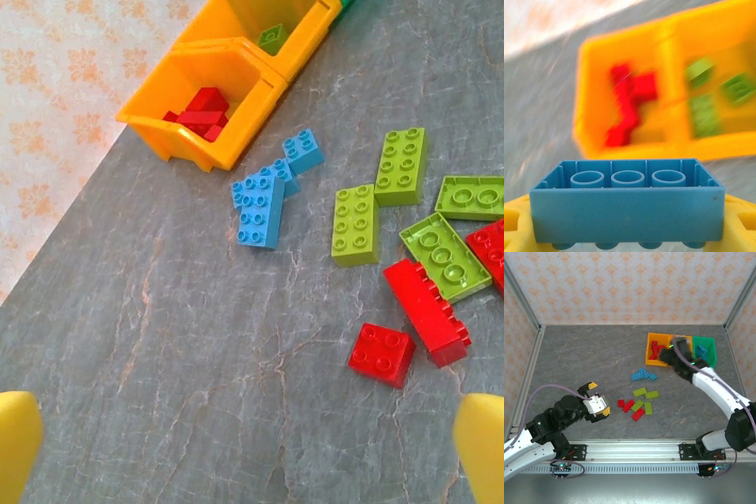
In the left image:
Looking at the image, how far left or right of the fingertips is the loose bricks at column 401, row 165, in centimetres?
Approximately 12.1cm right.
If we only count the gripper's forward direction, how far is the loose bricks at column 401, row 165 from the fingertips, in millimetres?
The loose bricks at column 401, row 165: 259mm.
